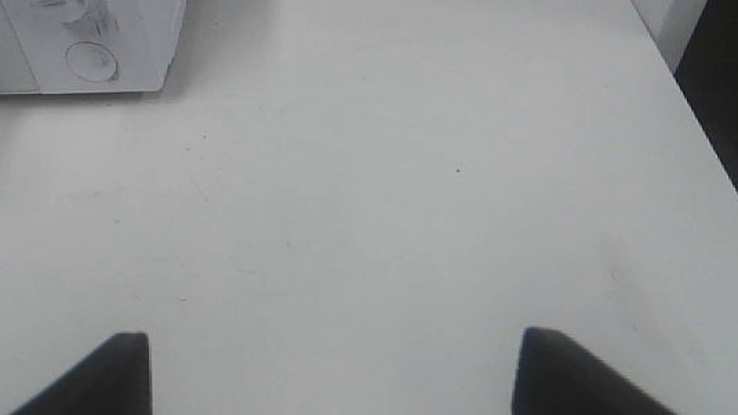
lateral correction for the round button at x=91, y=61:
left
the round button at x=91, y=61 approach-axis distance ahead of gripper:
0.41 m
